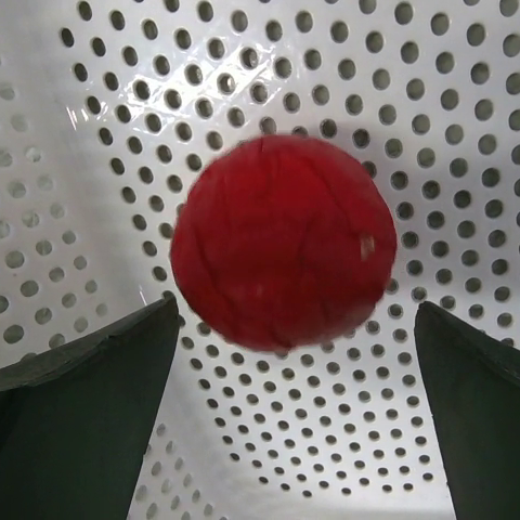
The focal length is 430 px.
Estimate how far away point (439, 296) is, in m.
0.172
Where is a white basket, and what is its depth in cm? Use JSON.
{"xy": [498, 108], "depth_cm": 14.4}
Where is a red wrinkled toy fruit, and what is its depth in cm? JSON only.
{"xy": [284, 249], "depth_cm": 11.9}
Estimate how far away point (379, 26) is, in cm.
13.9
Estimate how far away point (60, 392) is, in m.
0.081
